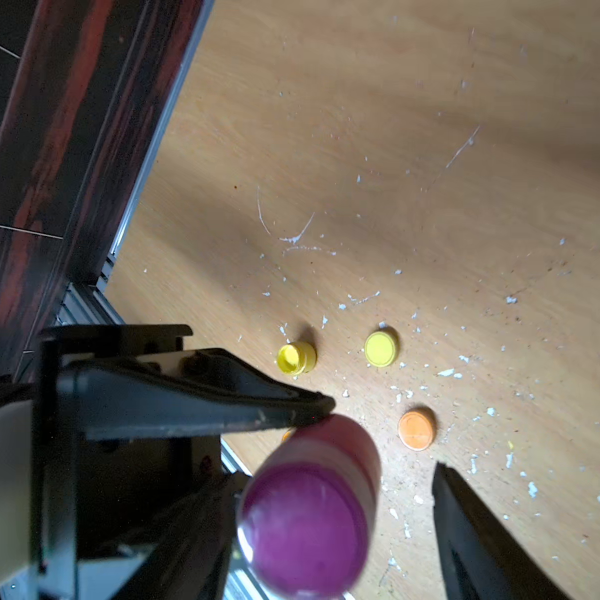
Input: If the gripper had to move its fingertip point to the paint jar, what x, y, z displacement in cm along the camera axes (x right, y up, z backward) would that be?
Output: (-0.4, 0.3, 1.9)
